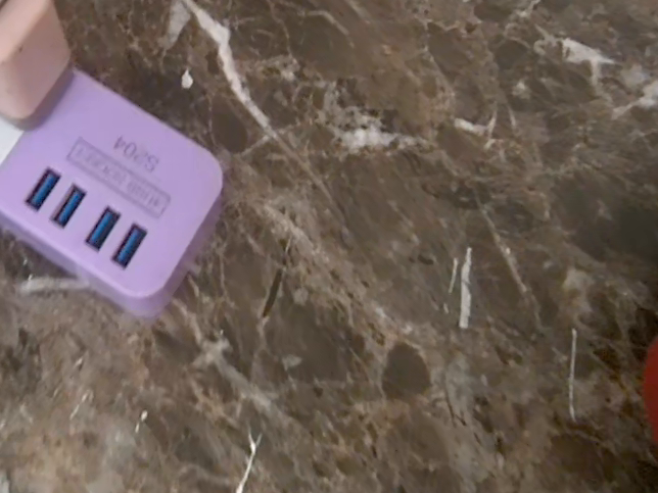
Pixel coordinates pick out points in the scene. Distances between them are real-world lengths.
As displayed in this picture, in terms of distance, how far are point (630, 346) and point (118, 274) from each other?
173mm

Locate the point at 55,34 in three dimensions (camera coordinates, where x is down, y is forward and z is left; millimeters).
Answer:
(-54, 174, 75)

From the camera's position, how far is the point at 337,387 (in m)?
0.231

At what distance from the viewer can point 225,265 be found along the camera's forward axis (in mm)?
232

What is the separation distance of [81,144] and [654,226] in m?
0.201

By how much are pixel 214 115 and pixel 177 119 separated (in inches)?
0.53

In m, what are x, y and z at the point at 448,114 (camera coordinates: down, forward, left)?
(-0.046, 0.263, -0.041)

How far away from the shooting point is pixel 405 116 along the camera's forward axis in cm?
25.9

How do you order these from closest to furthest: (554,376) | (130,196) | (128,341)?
(130,196)
(128,341)
(554,376)

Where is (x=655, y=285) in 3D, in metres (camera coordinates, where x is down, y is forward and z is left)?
(0.011, 0.265, -0.108)

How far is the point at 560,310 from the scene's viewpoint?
0.836 feet

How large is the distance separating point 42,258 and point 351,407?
0.367ft

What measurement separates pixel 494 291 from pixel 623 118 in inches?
3.25

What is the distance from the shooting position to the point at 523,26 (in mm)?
279

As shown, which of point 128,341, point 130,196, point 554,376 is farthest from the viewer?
point 554,376

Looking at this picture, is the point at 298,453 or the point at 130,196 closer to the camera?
the point at 130,196

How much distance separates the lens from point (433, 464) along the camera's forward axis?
0.233 meters

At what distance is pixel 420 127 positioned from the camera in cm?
26.0

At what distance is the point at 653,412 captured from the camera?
23.4 centimetres

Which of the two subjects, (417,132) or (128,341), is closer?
(128,341)

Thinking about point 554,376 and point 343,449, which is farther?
point 554,376

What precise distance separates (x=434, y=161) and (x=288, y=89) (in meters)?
0.058

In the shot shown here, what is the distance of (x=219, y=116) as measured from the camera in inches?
9.59
